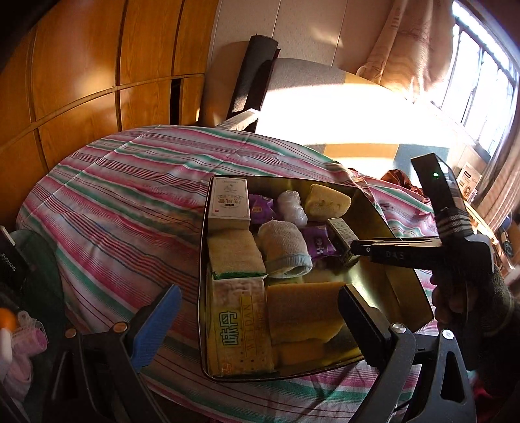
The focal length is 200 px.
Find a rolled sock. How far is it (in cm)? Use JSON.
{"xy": [283, 249], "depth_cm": 22.5}
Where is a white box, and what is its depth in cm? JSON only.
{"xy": [229, 203], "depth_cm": 25.4}
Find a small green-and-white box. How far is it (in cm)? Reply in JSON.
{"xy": [341, 232], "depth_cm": 27.6}
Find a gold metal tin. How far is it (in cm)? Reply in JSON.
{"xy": [403, 293], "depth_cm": 22.6}
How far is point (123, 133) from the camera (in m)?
0.512
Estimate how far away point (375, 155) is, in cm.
85.8
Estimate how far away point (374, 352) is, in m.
0.061
